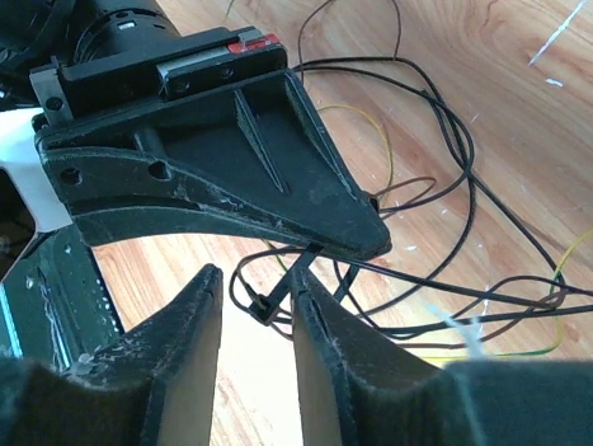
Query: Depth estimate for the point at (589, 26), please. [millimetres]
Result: 297
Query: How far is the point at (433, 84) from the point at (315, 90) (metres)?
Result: 0.088
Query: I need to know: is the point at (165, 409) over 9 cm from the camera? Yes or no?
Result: no
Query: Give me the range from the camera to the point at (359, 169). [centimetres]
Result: 34.4
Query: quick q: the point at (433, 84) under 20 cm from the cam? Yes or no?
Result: no
